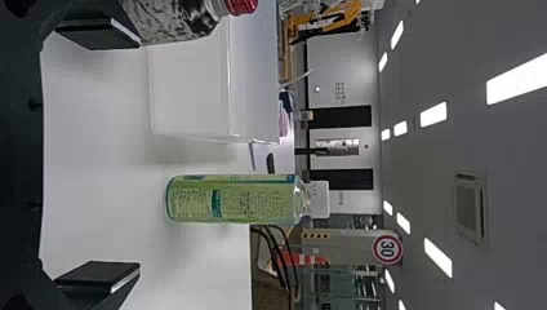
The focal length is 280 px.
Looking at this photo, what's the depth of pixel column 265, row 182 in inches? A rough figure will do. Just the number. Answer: 11
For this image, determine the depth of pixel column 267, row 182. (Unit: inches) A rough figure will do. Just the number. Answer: 11
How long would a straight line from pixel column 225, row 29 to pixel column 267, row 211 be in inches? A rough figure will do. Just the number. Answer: 7
